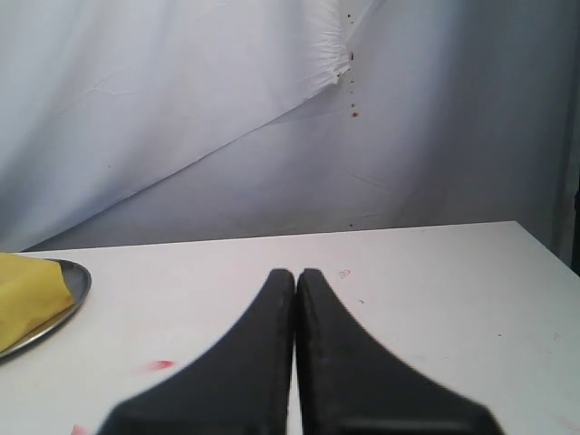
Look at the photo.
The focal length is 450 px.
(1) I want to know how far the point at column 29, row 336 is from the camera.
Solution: 0.511 m
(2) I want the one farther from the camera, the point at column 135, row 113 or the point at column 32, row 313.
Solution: The point at column 135, row 113
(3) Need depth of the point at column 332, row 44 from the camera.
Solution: 0.768 m
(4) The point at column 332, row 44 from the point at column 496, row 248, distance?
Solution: 0.422 m
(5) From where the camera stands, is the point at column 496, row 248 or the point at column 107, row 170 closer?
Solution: The point at column 496, row 248
